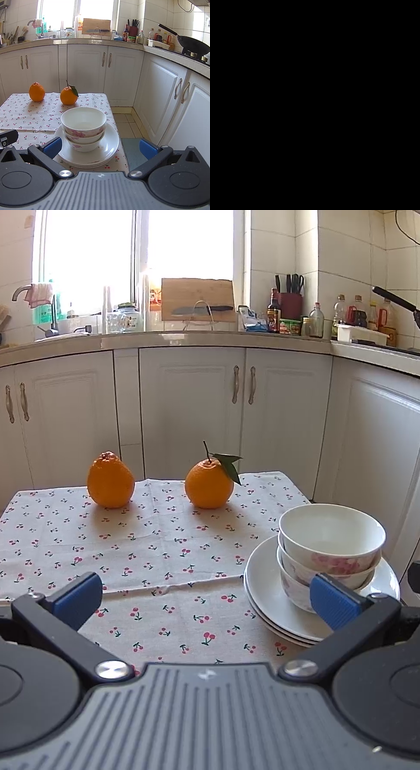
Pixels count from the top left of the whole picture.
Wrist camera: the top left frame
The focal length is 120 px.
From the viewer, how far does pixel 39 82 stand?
1118 millimetres

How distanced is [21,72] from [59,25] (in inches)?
32.39

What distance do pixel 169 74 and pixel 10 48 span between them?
4.699 ft

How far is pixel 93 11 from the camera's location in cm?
127.7

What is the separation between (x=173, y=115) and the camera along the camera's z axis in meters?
0.727

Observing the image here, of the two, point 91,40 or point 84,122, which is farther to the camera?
point 91,40

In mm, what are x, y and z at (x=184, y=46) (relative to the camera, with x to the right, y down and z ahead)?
(635, -473, 724)

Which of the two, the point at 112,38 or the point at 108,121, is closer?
the point at 108,121

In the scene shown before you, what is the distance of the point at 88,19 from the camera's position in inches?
49.14

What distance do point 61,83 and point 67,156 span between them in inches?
40.04

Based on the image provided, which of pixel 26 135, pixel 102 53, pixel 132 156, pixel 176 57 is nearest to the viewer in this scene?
pixel 26 135

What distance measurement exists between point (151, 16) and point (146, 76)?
2.706ft

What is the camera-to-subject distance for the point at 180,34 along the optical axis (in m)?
1.076

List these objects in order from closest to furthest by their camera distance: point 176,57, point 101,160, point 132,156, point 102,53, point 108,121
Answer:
point 101,160 → point 108,121 → point 176,57 → point 132,156 → point 102,53

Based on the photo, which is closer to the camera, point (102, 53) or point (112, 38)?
point (102, 53)

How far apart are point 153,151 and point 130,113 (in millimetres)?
1423

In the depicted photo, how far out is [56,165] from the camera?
2.39 inches

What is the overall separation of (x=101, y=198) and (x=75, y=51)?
3.802 feet

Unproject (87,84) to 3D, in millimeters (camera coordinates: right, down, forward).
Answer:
(-177, -211, 1220)

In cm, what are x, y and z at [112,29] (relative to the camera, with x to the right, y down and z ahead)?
(9.8, -99.5, 137.3)

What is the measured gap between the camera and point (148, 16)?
1.096 meters

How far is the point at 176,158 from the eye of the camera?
0.075 metres

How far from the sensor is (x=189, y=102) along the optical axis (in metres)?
0.588
